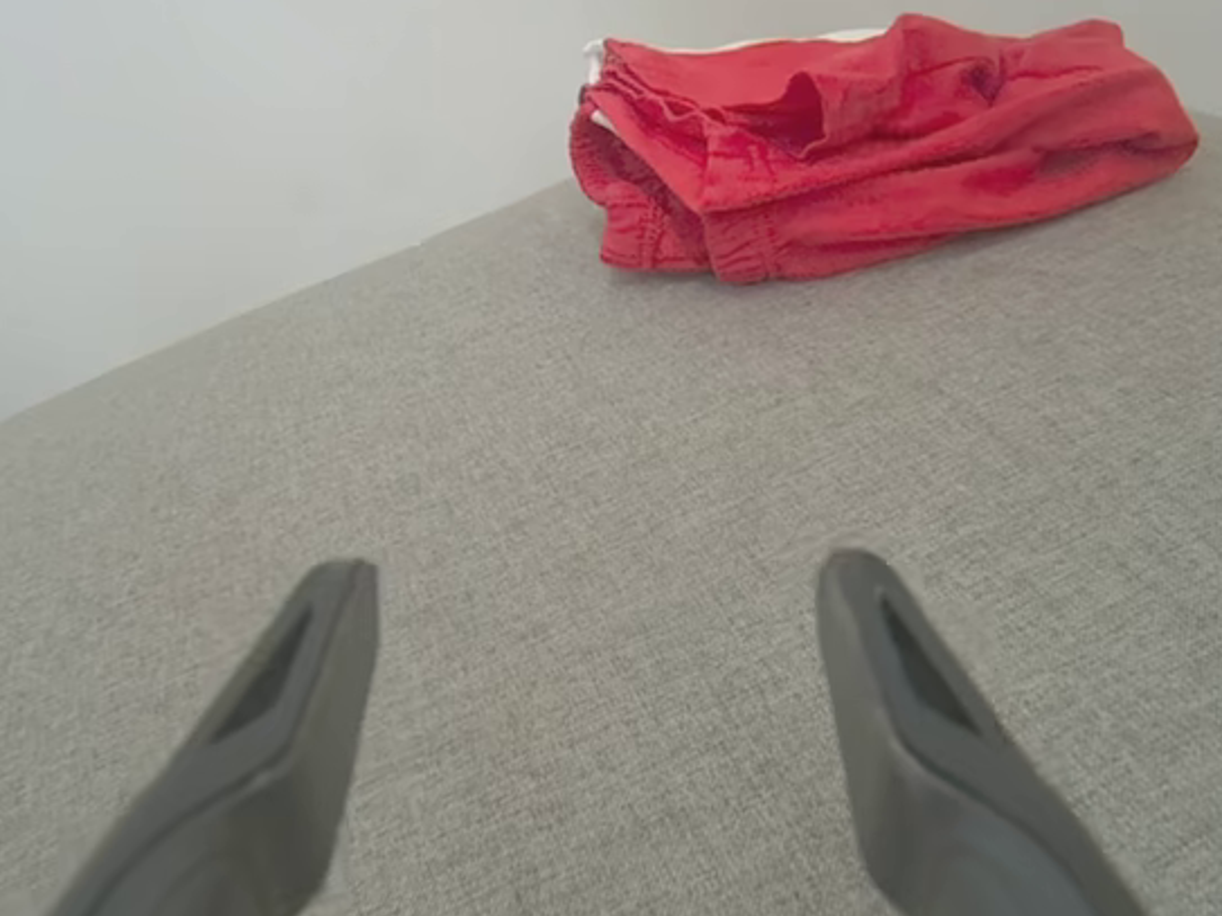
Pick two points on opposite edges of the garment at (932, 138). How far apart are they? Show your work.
Actual size ≈ 18.7 cm
Endpoints: (578, 170), (1187, 116)
Apparent size = √((1187 - 578)² + (170 - 116)²) = 611 px
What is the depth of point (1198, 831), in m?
0.17
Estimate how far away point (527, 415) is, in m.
0.30
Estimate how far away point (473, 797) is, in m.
0.20
